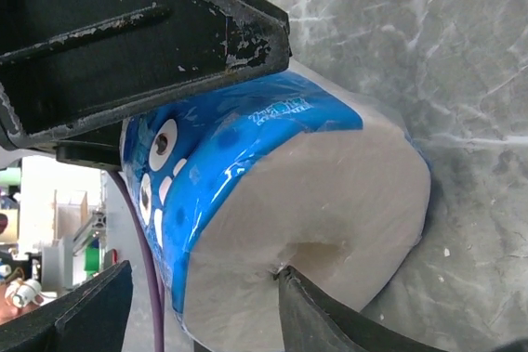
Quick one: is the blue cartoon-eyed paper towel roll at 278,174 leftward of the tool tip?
No.
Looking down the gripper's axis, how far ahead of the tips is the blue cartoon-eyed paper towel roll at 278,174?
6 mm.
